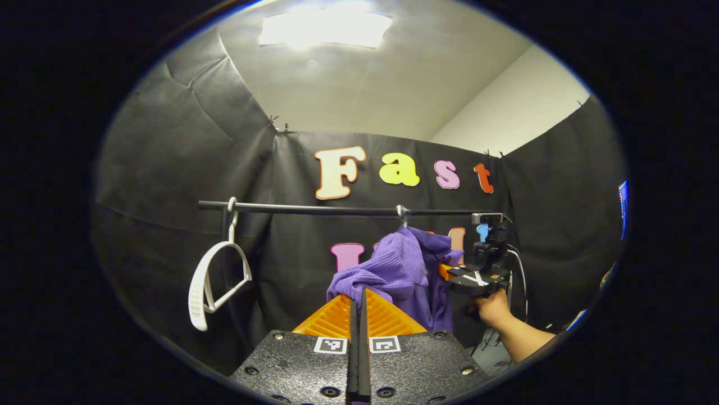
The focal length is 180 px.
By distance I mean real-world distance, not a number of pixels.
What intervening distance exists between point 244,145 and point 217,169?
215mm

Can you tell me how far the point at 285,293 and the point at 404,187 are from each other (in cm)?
79.7

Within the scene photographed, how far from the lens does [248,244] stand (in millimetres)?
549

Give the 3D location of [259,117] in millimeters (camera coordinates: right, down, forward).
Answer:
(-482, -488, 672)

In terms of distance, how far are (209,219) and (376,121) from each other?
237.5 centimetres

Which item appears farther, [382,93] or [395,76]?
[382,93]

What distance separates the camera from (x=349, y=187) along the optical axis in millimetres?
852

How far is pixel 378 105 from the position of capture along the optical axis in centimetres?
191.8

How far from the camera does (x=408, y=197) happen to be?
87.4 cm

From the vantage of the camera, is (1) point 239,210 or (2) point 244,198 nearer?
(1) point 239,210

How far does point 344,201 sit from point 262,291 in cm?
58.8

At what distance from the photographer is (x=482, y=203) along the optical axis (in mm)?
960

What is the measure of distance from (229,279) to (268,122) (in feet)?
3.00

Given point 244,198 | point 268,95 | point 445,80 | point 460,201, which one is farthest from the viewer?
point 268,95

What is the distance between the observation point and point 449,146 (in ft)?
3.71

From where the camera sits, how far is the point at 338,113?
6.681 ft

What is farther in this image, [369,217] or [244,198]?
[369,217]

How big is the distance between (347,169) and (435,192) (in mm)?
497

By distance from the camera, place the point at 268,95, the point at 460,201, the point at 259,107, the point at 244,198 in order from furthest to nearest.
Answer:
the point at 268,95, the point at 460,201, the point at 259,107, the point at 244,198

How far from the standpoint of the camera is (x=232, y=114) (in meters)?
0.46

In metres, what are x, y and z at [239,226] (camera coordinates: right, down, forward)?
(-0.415, 0.080, 0.520)

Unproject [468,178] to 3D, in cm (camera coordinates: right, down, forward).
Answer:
(73.1, -21.2, 102.5)

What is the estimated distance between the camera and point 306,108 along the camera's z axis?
1913 mm
